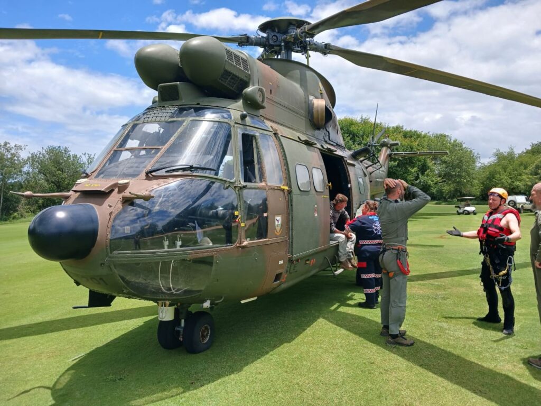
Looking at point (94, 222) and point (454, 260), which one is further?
point (454, 260)

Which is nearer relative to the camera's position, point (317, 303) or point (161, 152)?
point (161, 152)

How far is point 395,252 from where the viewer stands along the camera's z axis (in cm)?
468

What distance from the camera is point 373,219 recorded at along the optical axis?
255 inches

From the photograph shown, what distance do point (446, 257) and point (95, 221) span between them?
10364 millimetres

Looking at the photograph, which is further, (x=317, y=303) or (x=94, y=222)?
(x=317, y=303)

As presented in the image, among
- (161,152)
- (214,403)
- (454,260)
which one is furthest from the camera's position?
(454,260)

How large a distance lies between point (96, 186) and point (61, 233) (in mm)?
782

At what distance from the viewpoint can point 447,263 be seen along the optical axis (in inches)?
408

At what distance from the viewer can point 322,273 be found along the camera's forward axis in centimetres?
710

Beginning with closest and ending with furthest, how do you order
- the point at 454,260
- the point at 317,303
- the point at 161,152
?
1. the point at 161,152
2. the point at 317,303
3. the point at 454,260

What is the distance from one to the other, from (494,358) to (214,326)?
11.1 feet

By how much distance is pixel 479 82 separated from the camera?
645 cm

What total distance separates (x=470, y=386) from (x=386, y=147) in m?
9.51

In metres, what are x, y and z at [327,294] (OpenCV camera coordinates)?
(1.10, 1.76, 7.27)

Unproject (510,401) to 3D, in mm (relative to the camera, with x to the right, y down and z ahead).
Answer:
(2164, 1791, 3422)

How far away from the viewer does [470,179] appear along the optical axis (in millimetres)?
44250

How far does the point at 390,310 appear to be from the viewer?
186 inches

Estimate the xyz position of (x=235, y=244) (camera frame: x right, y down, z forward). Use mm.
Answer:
(-382, 451, 4125)

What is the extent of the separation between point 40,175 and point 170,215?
59121 millimetres

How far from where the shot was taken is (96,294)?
440 centimetres

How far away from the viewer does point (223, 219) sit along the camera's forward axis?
13.3 ft

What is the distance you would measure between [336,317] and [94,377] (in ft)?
11.2
